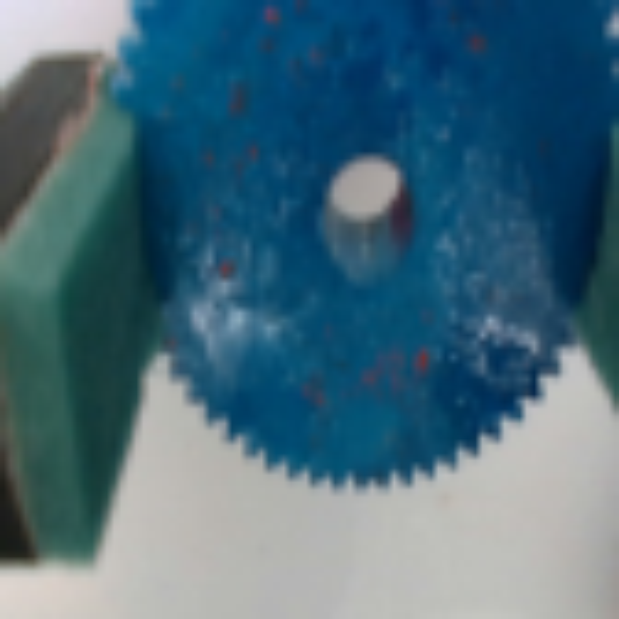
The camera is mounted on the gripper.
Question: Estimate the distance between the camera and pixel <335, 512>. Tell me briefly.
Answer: Estimated at 37cm.

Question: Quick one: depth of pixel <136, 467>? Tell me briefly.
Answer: 35cm or so.

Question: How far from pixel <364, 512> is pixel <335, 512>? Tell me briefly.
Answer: About 2cm.

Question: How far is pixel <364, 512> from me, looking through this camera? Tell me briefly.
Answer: 37cm or so.

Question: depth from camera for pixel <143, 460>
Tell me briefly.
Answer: Somewhere near 35cm.

